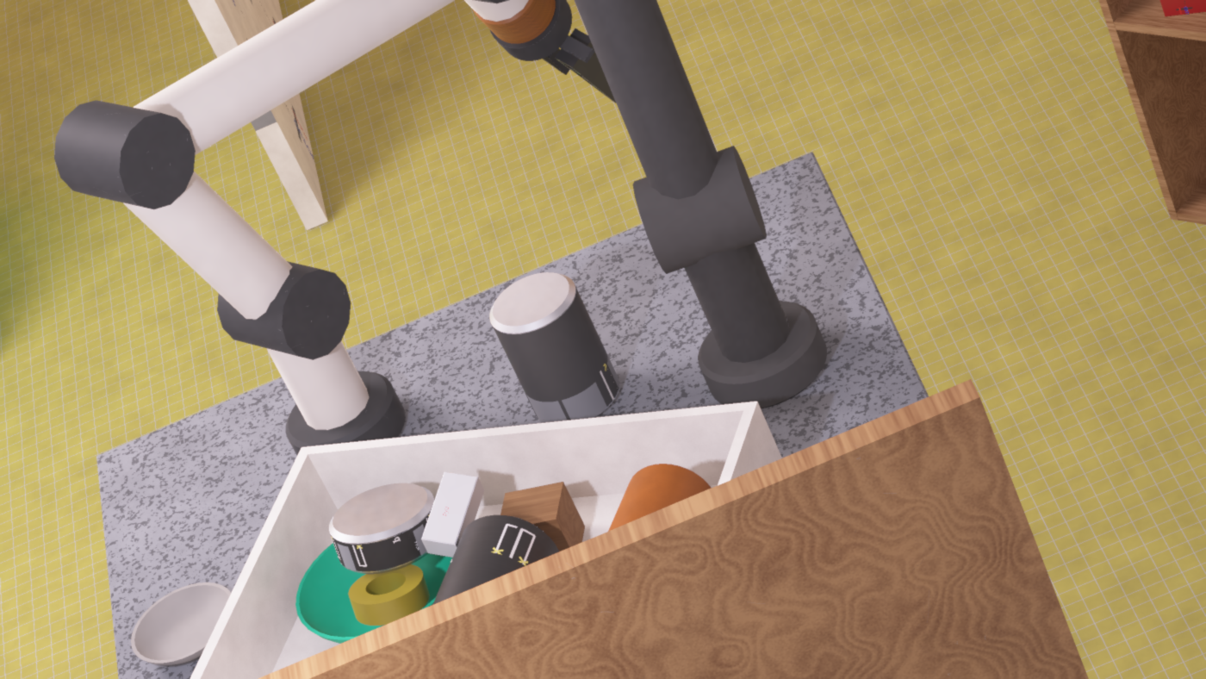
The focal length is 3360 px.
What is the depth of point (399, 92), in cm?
511.8
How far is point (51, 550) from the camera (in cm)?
450.6
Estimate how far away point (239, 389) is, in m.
4.643
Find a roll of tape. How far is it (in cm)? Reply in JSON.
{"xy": [388, 595], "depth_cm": 255.3}
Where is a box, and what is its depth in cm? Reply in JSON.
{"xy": [451, 513], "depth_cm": 257.5}
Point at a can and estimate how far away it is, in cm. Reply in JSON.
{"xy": [554, 348], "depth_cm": 268.2}
